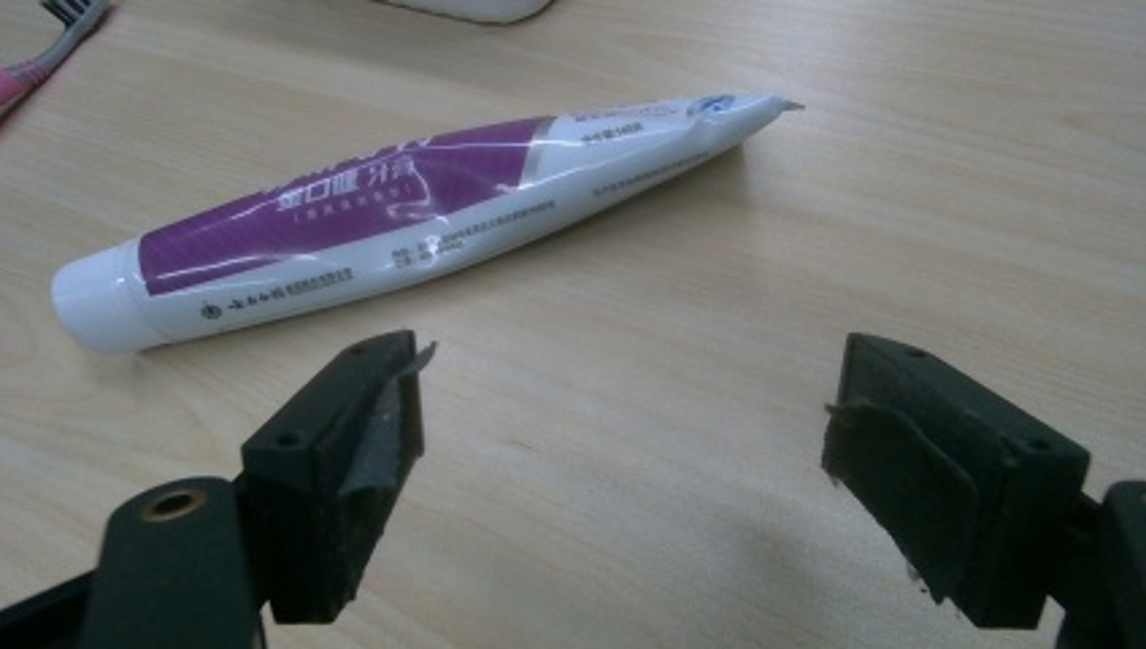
**Is the breadth of the tube at pixel (393, 209) smaller than 0.02 m?**
No

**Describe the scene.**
A white and purple tube lies on a light wood-grain surface, with part of a toothbrush at the upper left and the edge of a pale object at the top. Two dark gripper fingers with worn, ragged pads reach in from the bottom corners, spread apart and holding nothing.

**What length does the tube at pixel (393, 209) have? Give it in metres. Roughly is fine.**
0.19 m

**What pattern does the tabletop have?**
It has a light wood-grain pattern.

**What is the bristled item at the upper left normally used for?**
Brushing teeth

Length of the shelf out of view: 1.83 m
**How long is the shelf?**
1.83 m

